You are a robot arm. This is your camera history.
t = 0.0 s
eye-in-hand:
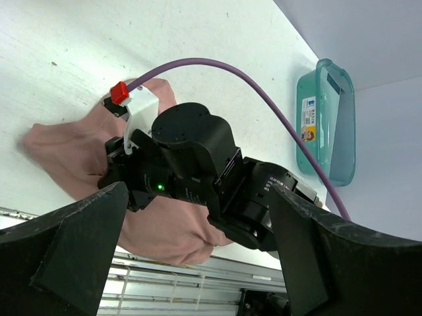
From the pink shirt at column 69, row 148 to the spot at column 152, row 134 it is 0.212 m.
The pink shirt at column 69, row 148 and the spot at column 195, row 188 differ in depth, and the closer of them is the spot at column 195, row 188.
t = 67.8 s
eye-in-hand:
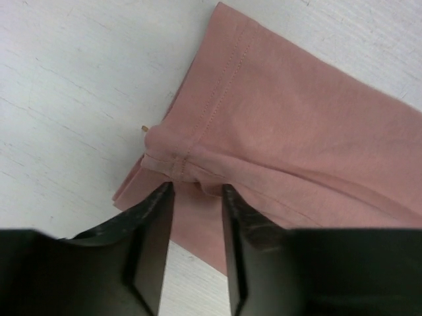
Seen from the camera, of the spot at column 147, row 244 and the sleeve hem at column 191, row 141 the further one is the sleeve hem at column 191, row 141.
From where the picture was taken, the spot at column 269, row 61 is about 0.159 m away.
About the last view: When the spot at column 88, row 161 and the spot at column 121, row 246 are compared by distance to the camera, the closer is the spot at column 121, row 246.
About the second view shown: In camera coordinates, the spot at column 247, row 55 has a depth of 0.159 m.
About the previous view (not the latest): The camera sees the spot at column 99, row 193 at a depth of 0.123 m.
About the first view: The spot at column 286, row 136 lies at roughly 0.735 m from the camera.
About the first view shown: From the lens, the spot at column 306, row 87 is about 0.740 m away.
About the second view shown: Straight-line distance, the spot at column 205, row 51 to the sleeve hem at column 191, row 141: 0.057 m.
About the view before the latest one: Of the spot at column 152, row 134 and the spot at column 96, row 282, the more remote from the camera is the spot at column 152, row 134.
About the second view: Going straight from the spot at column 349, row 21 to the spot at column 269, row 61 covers 0.052 m.
